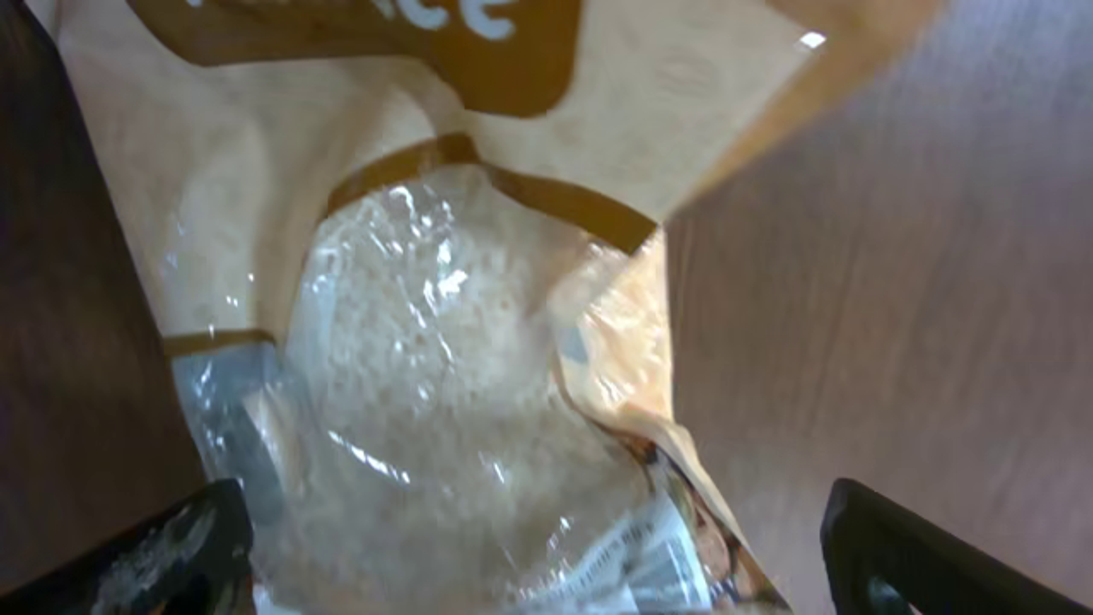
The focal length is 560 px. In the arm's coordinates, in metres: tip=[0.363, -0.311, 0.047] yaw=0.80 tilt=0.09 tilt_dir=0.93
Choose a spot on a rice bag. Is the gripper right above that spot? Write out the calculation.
Rice bag: at (443, 325)
Where the gripper would land: (529, 415)
Error right in the picture: about -0.017 m
Error up in the picture: about 0.024 m
Picture right, in the arm's axes = (cos(yaw), sin(yaw)) = (cos(0.80), sin(0.80)) = (0.697, 0.717)
Picture up, in the arm's axes = (-sin(yaw), cos(yaw)) = (-0.717, 0.697)
Move = error right * picture right + error up * picture up = -0.017 * (0.697, 0.717) + 0.024 * (-0.717, 0.697) = (-0.029, 0.005) m
Target = tip + move = (0.363, -0.311) + (-0.029, 0.005) = (0.334, -0.306) m
Length of the move = sqrt((-0.029)^2 + 0.005^2) = 0.029 m
Lined up (within 0.02 m)? 0.029 >= 0.02, so no
